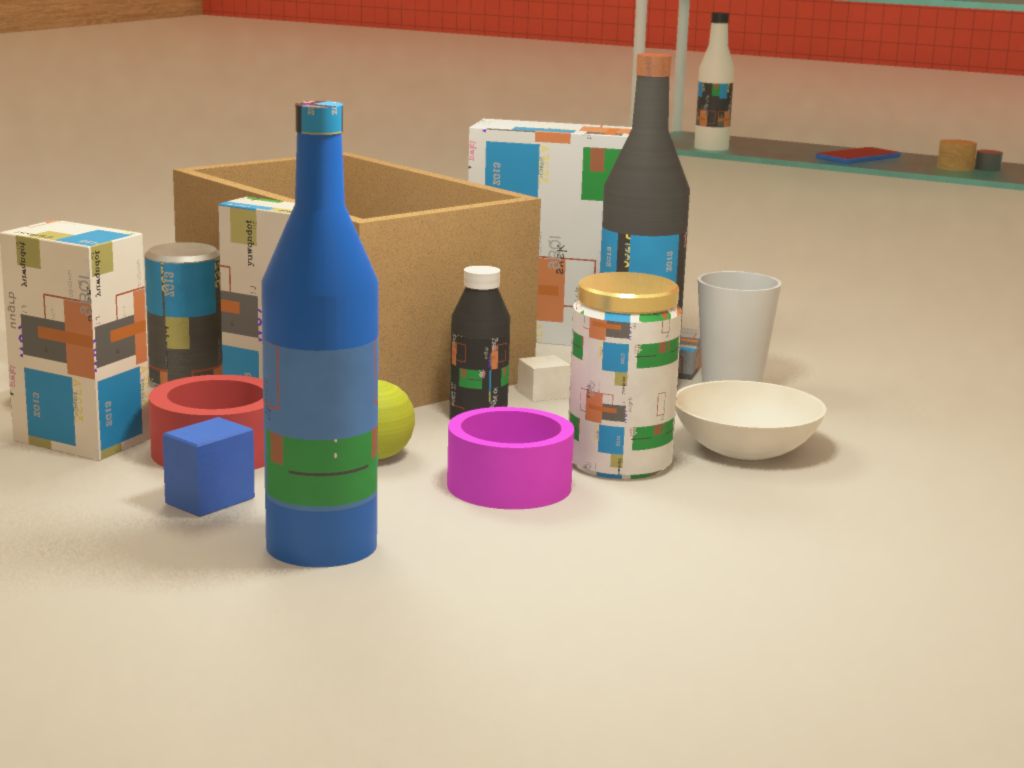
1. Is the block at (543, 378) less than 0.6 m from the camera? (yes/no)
no
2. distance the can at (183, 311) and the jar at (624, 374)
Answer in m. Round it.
about 0.4 m
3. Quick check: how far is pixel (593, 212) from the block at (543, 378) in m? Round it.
about 0.2 m
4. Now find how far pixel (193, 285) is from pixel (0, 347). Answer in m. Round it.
about 0.3 m
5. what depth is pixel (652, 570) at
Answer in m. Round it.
about 1.1 m
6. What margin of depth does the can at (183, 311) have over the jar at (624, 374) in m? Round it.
about 0.2 m
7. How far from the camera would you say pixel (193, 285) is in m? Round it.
about 1.4 m
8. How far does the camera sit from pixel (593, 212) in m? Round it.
about 1.5 m
